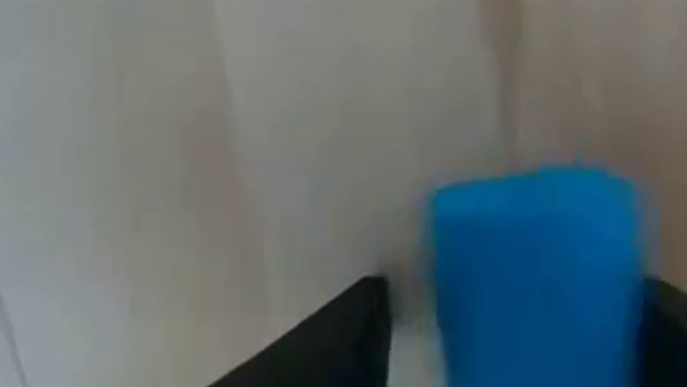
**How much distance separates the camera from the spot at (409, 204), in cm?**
About 9.1 cm.

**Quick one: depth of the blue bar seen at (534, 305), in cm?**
Estimated at 8.8 cm.

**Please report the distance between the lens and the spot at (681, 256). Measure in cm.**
Roughly 8.7 cm from the viewpoint.

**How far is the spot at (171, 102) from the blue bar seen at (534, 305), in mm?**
approx 53 mm

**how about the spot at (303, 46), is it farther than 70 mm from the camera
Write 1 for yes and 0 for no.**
1

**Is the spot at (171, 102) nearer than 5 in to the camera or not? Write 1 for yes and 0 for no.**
1

